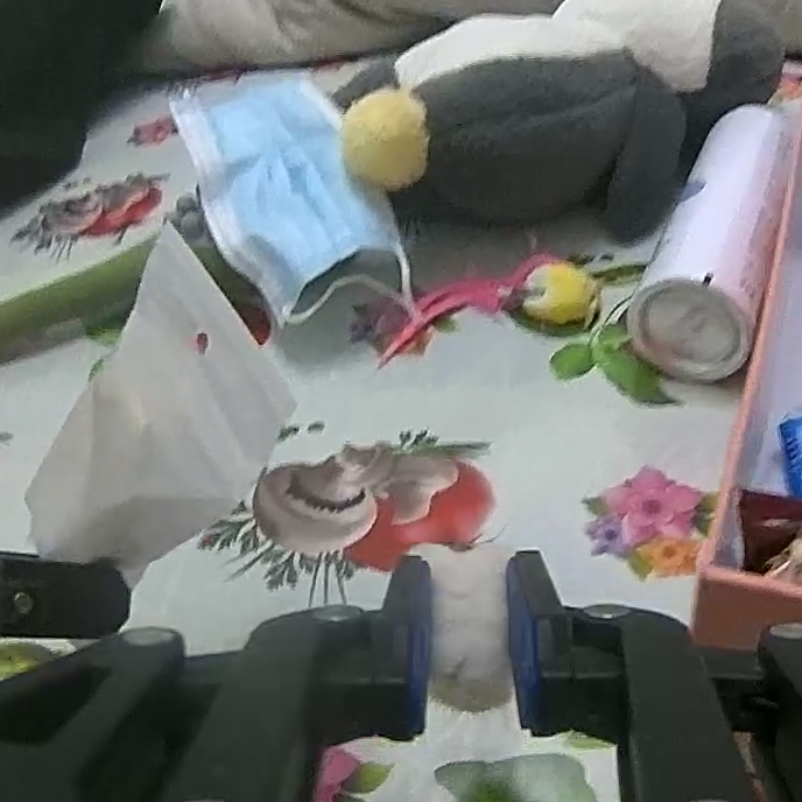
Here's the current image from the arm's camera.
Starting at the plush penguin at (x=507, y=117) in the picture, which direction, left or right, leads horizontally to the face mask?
left
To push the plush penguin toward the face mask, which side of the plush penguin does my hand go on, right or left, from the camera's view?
right
